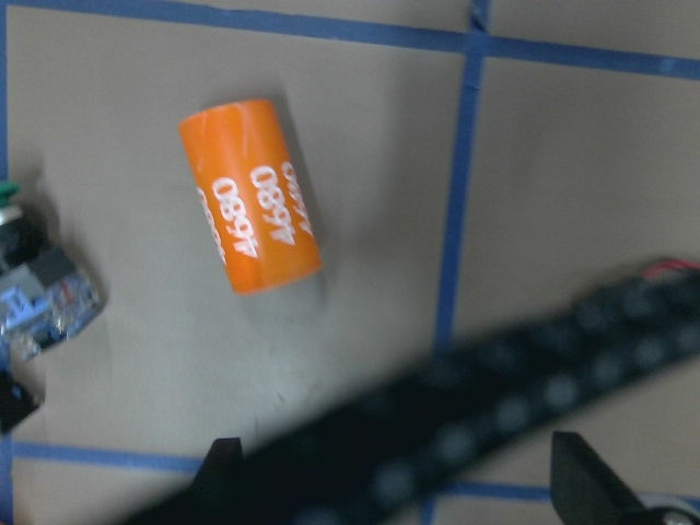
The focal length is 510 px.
Check whether the distance from the camera to point [18, 413] is below 20 inches.
Yes
Give an estimate of the distance between point [369, 306] and point [18, 413]. Use inches.
7.7 inches or so.
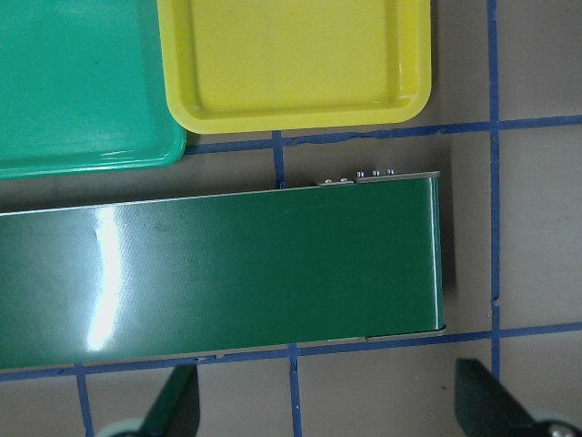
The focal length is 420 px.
Check whether the distance from the camera to point [127, 310] is below 20 inches.
Yes
Give an estimate of the distance between point [348, 248] and point [398, 26]. Use inches.
9.3 inches or so.
